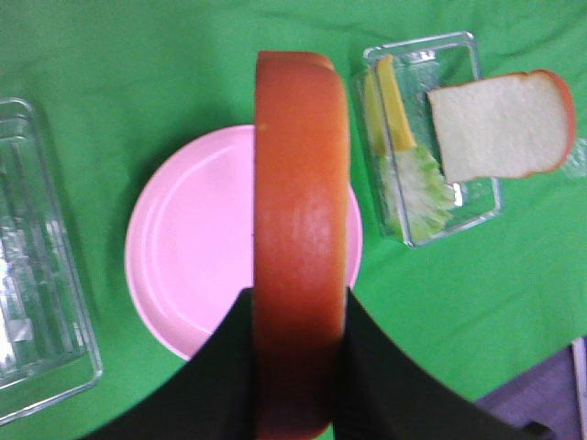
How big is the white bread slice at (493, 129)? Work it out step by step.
Actual span ≈ 13.1 cm
Edges: (439, 140), (574, 114)
Span in the image = √((574 - 439)² + (140 - 114)²) = 137 px
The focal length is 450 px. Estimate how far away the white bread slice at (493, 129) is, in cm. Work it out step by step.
Distance = focal length · actual span / span in the image = 450 · 13.1 / 137 = 43.0 cm
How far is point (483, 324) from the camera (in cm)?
54.9
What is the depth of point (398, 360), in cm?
8.1
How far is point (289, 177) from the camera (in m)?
0.08
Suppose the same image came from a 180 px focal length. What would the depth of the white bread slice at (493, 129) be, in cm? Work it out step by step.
Distance = focal length · actual span / span in the image = 180 · 13.1 / 137 = 17.2 cm
